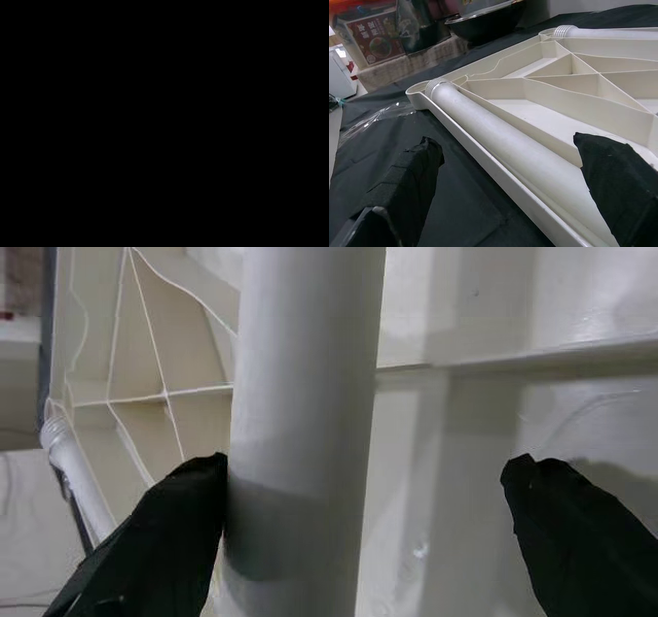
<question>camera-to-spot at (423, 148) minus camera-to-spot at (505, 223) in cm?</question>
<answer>Something like -7.8 centimetres.</answer>
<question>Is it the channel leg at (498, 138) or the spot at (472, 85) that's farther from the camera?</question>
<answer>The spot at (472, 85), it's more distant.</answer>
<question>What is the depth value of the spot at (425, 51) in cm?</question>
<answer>The camera is 101.2 centimetres from the spot at (425, 51).</answer>
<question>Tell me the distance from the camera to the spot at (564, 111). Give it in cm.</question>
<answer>It's about 24.9 centimetres away.</answer>
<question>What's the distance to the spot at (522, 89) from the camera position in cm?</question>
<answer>Looks like 30.4 centimetres.</answer>
